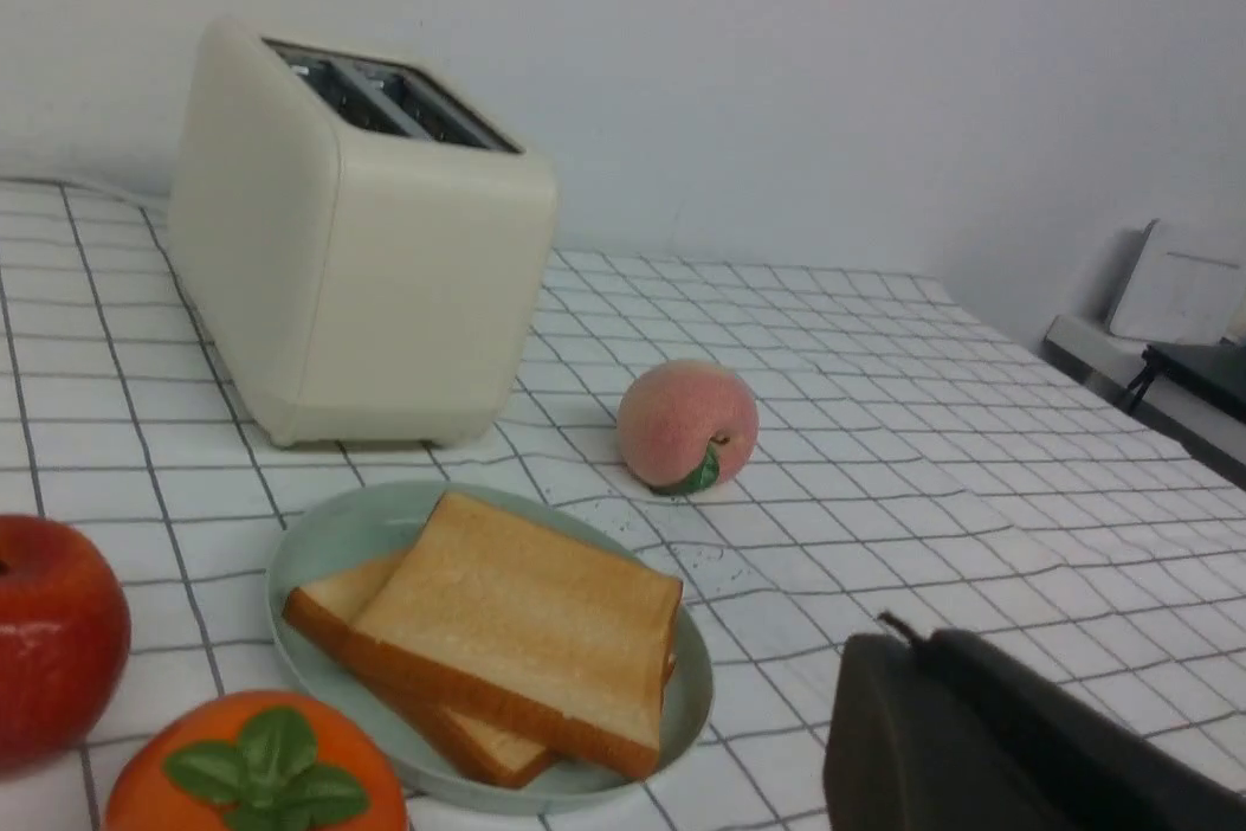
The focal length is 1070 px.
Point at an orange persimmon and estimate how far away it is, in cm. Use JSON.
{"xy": [259, 777], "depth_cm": 28.8}
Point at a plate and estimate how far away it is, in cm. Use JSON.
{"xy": [365, 522], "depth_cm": 47.6}
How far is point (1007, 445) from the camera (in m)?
0.835
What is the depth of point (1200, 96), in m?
1.160
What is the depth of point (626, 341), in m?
0.791
